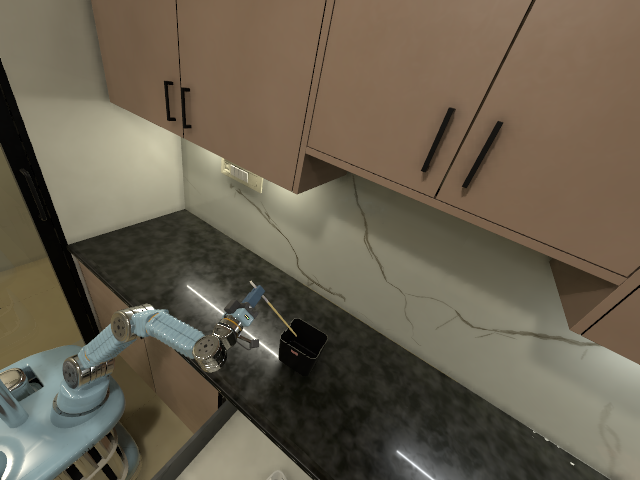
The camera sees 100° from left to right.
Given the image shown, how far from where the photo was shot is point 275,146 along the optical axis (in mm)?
757

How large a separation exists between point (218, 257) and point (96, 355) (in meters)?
0.638

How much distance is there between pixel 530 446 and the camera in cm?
95.7

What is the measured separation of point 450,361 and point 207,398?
98.2 cm

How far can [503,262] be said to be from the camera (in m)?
0.850

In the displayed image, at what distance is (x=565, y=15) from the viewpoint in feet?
1.289

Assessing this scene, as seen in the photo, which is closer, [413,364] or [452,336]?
[452,336]

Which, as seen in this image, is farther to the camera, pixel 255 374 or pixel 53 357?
pixel 53 357

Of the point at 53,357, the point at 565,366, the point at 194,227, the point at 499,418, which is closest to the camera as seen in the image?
the point at 565,366

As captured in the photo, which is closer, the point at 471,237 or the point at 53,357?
the point at 471,237

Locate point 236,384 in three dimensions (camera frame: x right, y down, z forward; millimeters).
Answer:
(-283, 490, 909)

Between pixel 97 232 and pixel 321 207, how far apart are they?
1136 millimetres

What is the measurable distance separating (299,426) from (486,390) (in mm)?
747

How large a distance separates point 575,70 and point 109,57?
1397 millimetres

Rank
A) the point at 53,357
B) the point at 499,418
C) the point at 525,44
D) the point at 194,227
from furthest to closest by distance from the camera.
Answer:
the point at 194,227, the point at 53,357, the point at 499,418, the point at 525,44

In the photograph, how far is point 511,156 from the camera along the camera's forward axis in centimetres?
48.7

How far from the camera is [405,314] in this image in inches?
44.11

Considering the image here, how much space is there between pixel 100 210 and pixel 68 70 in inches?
23.23

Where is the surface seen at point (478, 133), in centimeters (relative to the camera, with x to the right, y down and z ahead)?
(29.6, -19.9, 50.0)

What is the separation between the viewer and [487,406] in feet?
3.437

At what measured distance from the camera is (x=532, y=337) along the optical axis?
0.888 m

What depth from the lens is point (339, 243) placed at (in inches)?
45.86

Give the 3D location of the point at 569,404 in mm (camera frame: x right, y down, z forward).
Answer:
(843, 556, 905)
